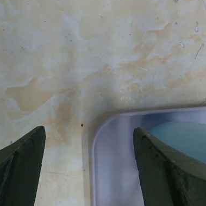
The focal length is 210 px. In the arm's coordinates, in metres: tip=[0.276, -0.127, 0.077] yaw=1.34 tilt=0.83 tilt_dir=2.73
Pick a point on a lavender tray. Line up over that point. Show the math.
Lavender tray: pixel (99, 181)
Where the gripper would land: (78, 121)
Error right in the picture ≈ 0.021 m
Error up in the picture ≈ -0.065 m
Picture right, in the arm's axes = (cos(yaw), sin(yaw)) = (cos(1.34), sin(1.34)) = (0.229, 0.973)
Picture up, in the arm's axes = (-sin(yaw), cos(yaw)) = (-0.973, 0.229)
Move = error right × picture right + error up × picture up = 0.021 × (0.229, 0.973) + (-0.065) × (-0.973, 0.229) = (0.068, 0.006) m
Goal = tip + move = (0.276, -0.127) + (0.068, 0.006) = (0.344, -0.121) m
Distance to move = √(0.068² + 0.006²) = 0.068 m
Lined up already (within 0.02 m)? 0.068 ≥ 0.02, so no
